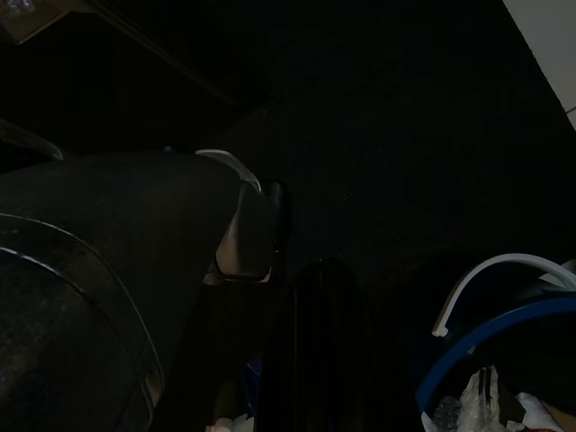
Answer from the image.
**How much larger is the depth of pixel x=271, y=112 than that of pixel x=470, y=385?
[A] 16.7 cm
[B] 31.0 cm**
[B]

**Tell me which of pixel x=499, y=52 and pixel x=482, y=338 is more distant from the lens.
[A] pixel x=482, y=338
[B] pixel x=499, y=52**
[B]

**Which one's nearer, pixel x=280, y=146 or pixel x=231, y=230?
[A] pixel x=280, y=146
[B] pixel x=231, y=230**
[B]

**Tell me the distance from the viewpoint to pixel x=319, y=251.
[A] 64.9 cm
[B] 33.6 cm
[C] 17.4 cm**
[A]

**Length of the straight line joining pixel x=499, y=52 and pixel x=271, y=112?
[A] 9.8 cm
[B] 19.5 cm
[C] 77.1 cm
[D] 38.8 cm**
[D]

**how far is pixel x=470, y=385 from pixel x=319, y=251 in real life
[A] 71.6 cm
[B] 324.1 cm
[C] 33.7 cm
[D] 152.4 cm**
[C]

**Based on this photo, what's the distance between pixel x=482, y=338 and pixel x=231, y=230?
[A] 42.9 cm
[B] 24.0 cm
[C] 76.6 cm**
[B]

